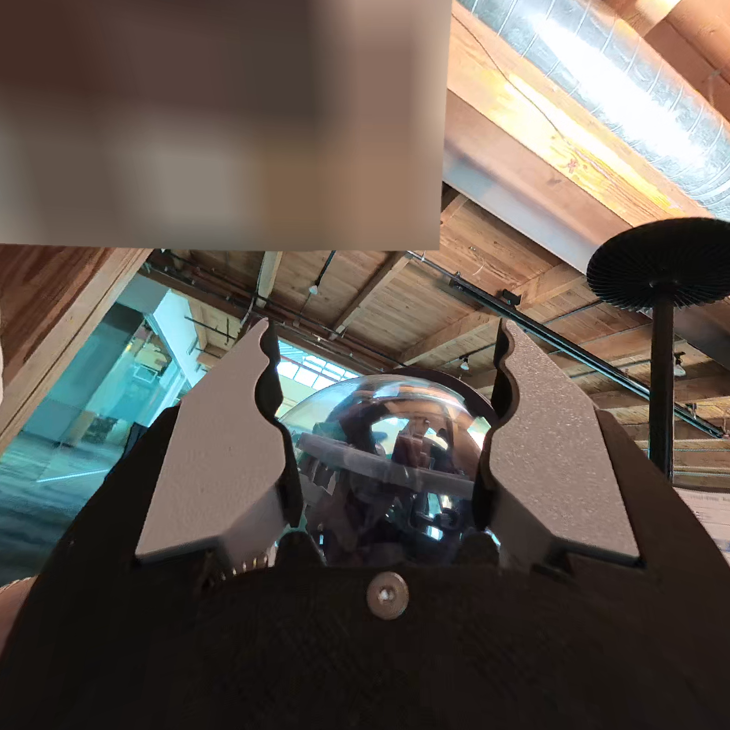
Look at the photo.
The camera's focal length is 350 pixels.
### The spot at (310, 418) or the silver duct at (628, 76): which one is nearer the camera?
the spot at (310, 418)

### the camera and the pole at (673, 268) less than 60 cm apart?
no

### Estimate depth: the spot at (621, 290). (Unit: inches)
43.2 in

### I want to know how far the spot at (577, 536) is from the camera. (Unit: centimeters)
6.0 cm

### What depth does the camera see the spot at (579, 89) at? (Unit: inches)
50.2 in

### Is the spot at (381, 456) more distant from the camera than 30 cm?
no

